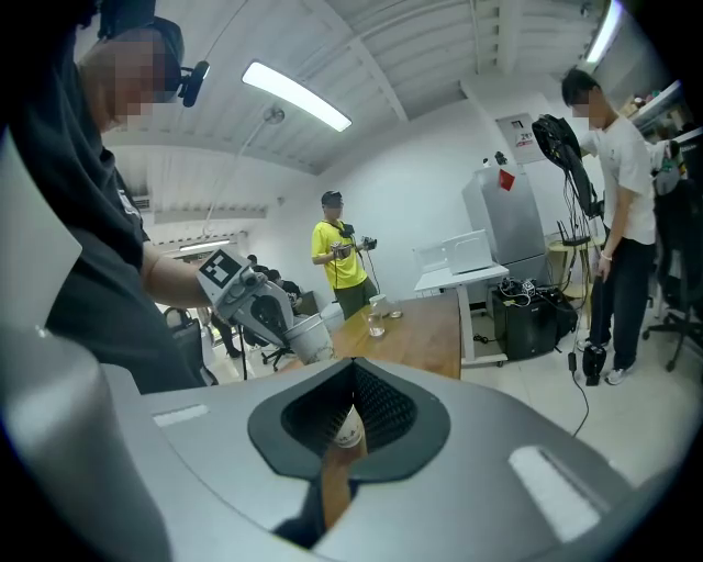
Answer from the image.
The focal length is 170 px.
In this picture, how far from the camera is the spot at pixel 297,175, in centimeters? Estimated at 272.3 cm.
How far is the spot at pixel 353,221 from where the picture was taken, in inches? Estimated at 98.1 in.
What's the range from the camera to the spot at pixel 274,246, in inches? It's about 146.6 in away.
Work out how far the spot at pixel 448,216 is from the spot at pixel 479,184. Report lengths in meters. Around 0.694 m, point to point.
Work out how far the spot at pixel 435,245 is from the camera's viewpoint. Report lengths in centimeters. Around 141.4 cm.
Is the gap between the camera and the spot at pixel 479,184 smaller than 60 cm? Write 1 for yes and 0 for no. 0
